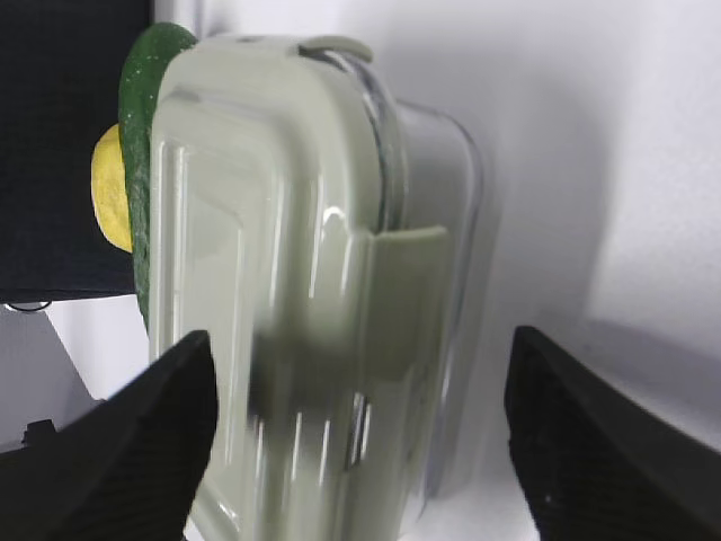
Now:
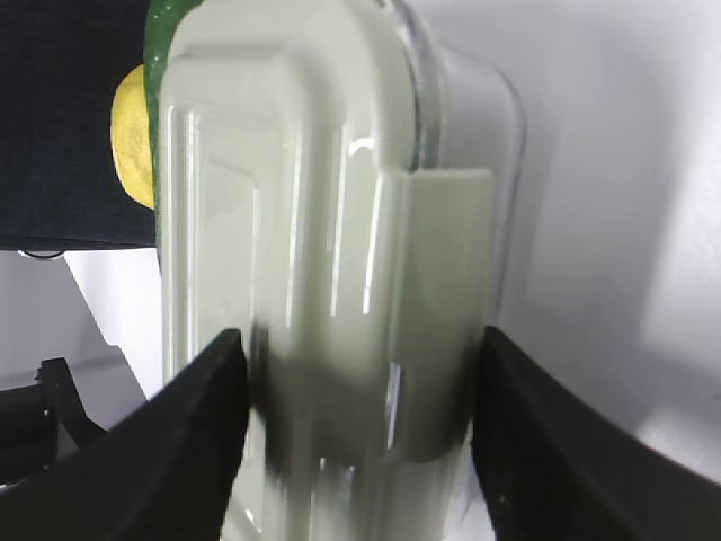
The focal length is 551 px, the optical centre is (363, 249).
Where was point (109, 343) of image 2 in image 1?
[96, 396]
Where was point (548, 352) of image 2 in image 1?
[475, 338]
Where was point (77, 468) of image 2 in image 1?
on the gripper
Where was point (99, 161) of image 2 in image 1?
[81, 214]
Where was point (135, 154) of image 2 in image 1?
[114, 203]
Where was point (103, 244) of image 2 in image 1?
[86, 292]
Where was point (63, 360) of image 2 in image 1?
[50, 422]
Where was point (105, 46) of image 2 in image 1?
[83, 110]
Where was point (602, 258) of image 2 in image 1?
[507, 252]
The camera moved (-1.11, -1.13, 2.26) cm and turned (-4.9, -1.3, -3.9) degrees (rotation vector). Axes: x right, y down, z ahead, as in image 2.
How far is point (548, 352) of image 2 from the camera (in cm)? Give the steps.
Same point in image 1: (475, 338)
Lens distortion: small
Corrected for the turn = (475, 338) rotated by (4.9, 1.3, 3.9) degrees = (482, 298)
Disparity in x = 482 - 548 = -66 px
Pixels from centre = 482 - 363 = 119 px
Depth = (focal length * move right - pixels from centre * move ahead) / disparity = (551 * (-1.11) - 119 * 2.26) / (-66) = (-611.61 - 268.94) / (-66) = -880.55 / (-66) = 13.3 cm
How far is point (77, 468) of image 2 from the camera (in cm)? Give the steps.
Same point in image 1: it moves with the camera, so can't triangulate
Depth ≈ 7.0 cm
